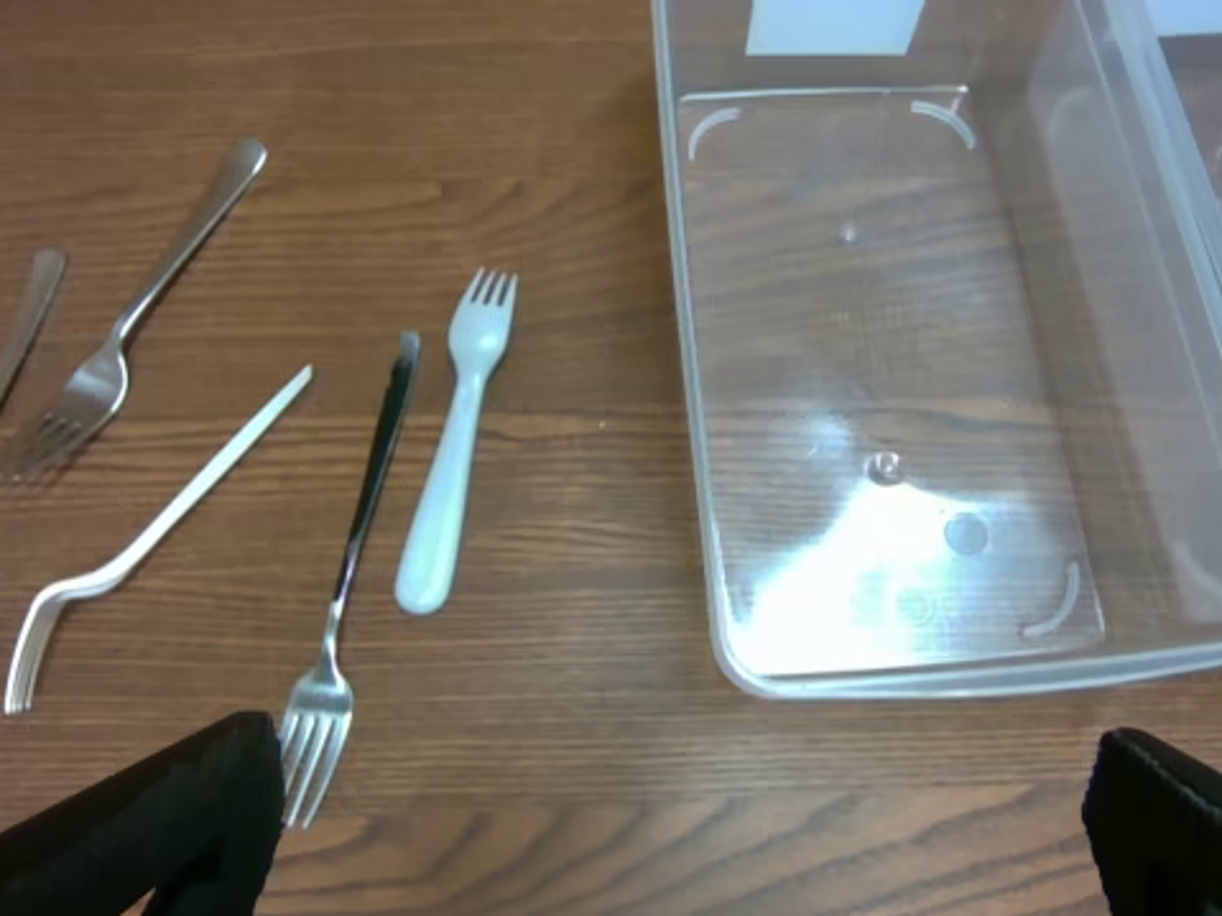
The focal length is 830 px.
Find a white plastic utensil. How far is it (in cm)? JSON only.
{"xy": [478, 332], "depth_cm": 36.3}
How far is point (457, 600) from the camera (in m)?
0.332
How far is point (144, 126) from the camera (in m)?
0.401
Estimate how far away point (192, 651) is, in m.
0.320
